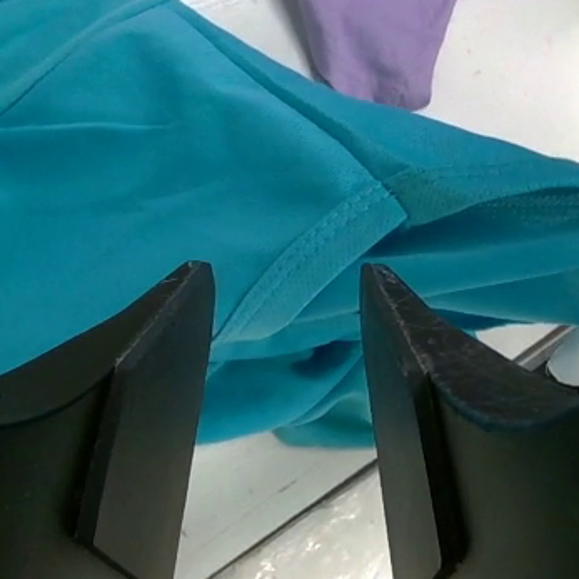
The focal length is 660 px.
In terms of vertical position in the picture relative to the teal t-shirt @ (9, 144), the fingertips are further down.
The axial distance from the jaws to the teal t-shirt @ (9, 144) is 82 mm.
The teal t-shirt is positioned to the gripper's left.
